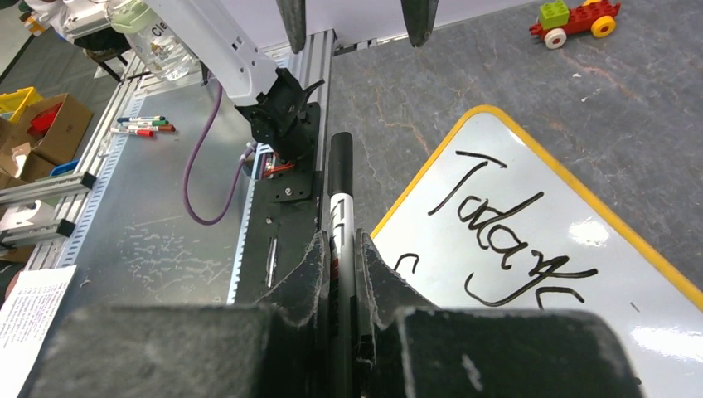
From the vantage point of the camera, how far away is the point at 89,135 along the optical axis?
2422 mm

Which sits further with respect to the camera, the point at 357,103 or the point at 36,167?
the point at 36,167

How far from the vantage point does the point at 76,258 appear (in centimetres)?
63.4

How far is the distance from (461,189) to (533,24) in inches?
17.80

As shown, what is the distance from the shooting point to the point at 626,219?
39.4 centimetres

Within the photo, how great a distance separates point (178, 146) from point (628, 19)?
791 millimetres

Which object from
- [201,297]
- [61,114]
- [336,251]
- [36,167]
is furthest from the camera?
[61,114]

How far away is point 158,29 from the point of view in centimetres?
76.2

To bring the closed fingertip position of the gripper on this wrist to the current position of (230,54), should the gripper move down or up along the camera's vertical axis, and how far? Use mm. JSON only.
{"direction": "up", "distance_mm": 188}

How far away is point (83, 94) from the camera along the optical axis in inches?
105.50

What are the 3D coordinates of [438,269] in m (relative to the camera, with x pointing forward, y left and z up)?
(0.308, -0.076, -0.059)

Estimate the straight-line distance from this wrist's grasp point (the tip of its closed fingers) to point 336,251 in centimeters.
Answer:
2.9

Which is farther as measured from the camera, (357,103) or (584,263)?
(357,103)

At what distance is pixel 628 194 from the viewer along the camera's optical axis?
40.6cm

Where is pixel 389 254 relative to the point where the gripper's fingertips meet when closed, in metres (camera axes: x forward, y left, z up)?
(0.208, -0.041, -0.038)

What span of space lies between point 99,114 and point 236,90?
8.513ft

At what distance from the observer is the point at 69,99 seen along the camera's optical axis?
236.8cm

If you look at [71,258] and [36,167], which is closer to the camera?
[71,258]

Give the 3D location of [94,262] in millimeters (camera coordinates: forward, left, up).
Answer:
(615, 441, -107)

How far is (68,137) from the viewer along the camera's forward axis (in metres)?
2.31

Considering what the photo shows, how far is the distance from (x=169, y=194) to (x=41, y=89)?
132.14 inches

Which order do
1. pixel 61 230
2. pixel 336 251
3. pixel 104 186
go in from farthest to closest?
1. pixel 104 186
2. pixel 61 230
3. pixel 336 251

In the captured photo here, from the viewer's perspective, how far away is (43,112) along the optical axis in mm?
2391

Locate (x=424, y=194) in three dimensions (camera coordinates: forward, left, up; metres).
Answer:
(0.323, -0.068, 0.005)

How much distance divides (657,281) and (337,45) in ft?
2.26

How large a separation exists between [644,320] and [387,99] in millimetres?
477

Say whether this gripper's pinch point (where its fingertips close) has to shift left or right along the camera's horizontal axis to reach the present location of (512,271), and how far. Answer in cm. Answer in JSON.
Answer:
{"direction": "right", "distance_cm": 11.8}
